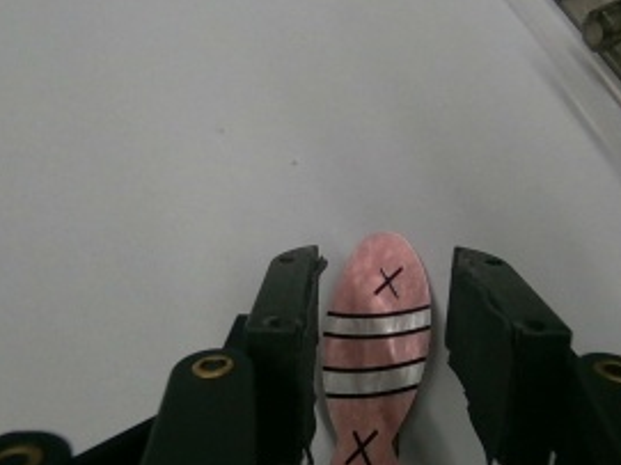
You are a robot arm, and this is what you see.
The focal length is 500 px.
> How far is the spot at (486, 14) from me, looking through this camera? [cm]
14.4
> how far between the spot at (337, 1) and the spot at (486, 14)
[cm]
4.4
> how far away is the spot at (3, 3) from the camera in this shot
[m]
0.156
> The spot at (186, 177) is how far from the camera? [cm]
13.0
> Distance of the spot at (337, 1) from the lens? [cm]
14.9
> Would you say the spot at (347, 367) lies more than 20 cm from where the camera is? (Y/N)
N
